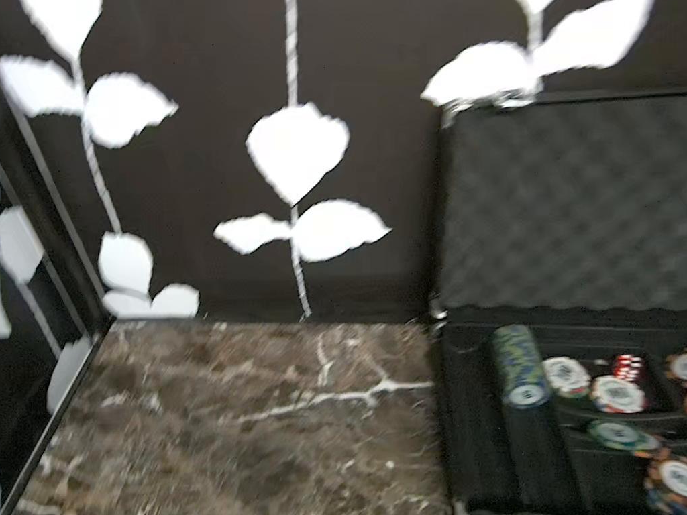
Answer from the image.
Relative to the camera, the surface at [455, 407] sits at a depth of 42.0 cm.
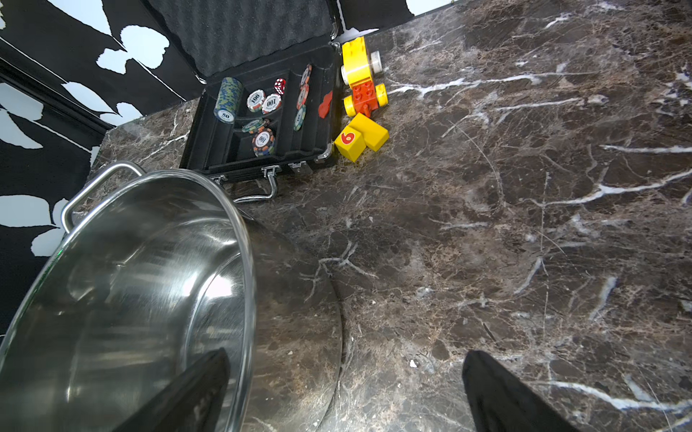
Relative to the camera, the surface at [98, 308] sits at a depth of 25.2 cm.
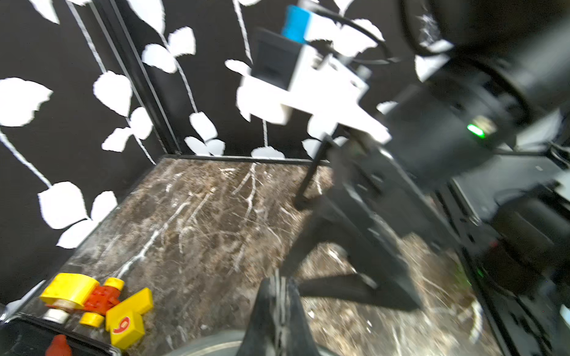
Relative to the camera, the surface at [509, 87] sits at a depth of 8.9 cm.
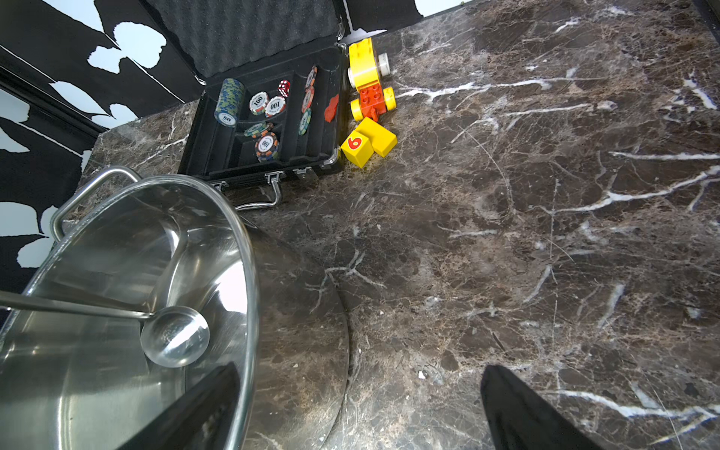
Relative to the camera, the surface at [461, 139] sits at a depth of 31.2 cm.
